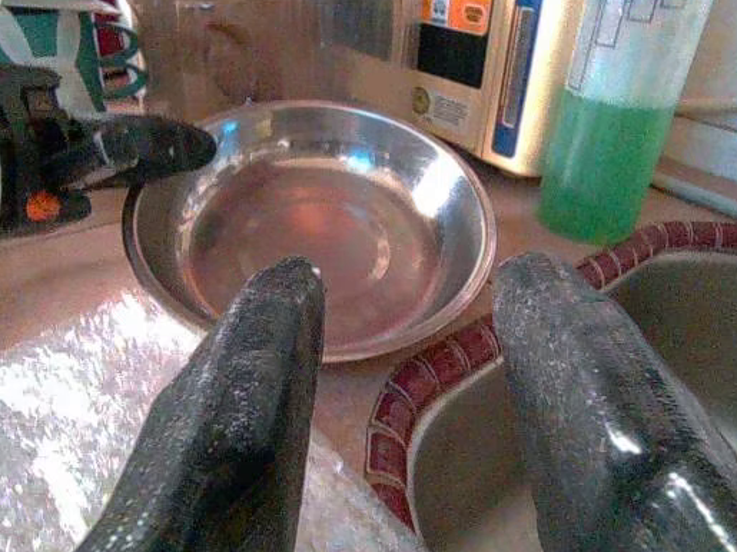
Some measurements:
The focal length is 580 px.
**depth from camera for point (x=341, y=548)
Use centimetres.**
14.9

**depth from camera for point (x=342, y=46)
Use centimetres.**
37.1

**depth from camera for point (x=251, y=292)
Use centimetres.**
8.3

